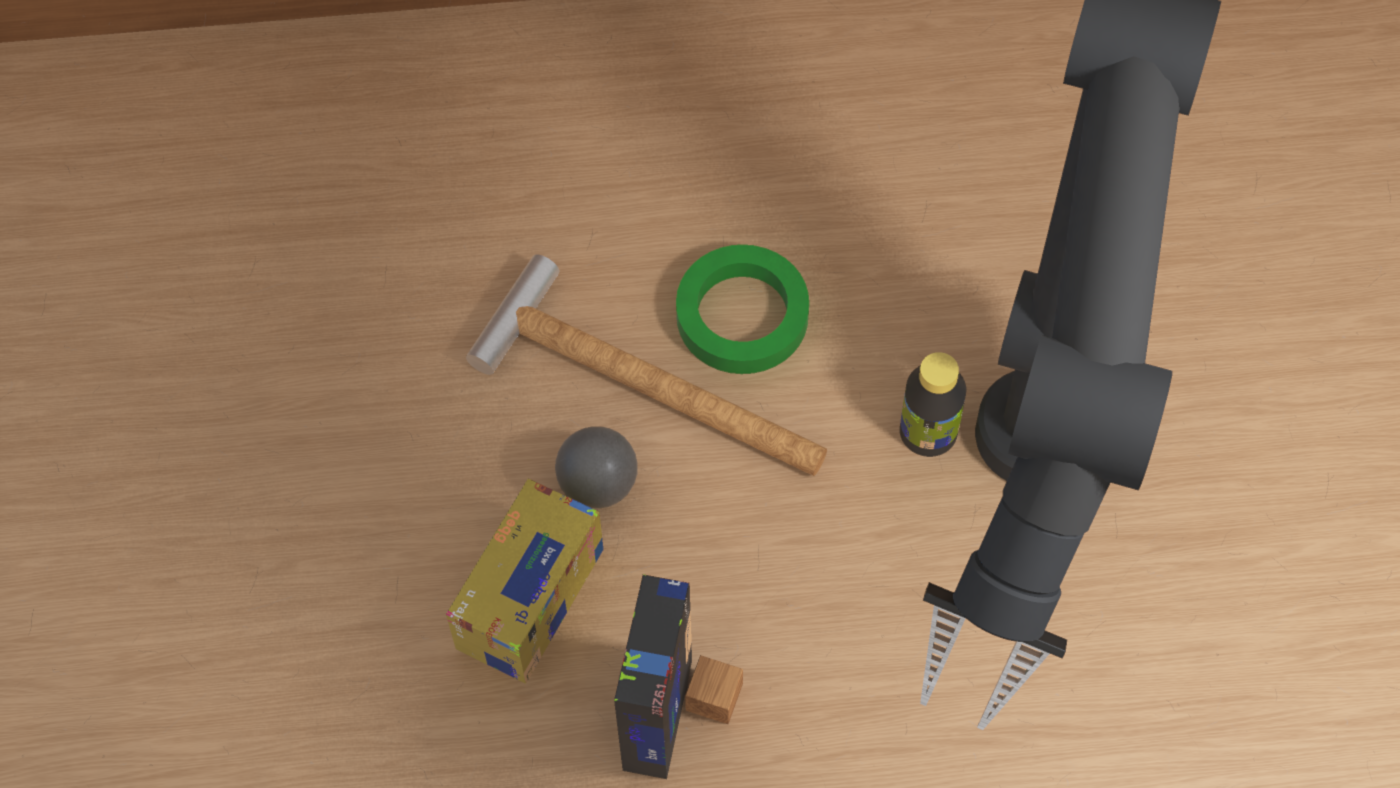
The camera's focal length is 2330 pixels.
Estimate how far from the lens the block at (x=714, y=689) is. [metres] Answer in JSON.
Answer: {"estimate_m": 1.80}
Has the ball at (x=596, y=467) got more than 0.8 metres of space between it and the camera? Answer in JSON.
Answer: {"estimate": true}
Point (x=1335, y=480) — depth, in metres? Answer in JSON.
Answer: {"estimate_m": 1.91}
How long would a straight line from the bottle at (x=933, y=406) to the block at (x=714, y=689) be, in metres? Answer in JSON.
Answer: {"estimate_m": 0.28}
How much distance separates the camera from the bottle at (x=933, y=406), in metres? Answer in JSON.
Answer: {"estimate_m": 1.85}
